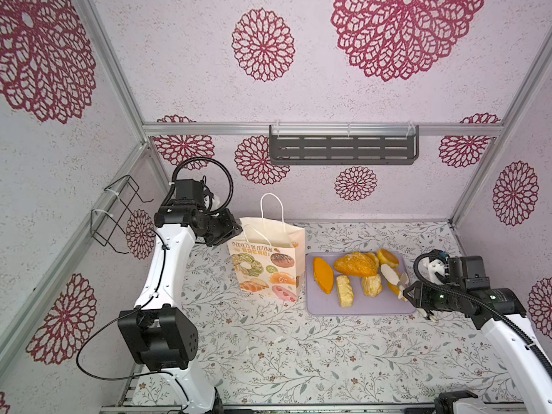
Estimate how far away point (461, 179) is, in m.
1.14
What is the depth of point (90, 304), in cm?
74.8
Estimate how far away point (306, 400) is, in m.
0.80
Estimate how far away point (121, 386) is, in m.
0.85
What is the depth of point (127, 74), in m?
0.83
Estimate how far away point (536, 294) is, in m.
0.85
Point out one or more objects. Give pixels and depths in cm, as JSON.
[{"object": "pale yellow fake bread stick", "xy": [346, 290], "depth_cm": 95.8}, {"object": "orange oval fake bread", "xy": [324, 274], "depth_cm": 101.8}, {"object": "lavender cutting board", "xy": [316, 302], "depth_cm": 98.8}, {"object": "small pale fake bread", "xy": [372, 285], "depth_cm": 95.3}, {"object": "large orange twisted bread", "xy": [357, 263], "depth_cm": 97.5}]
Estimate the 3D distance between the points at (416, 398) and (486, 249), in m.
0.63
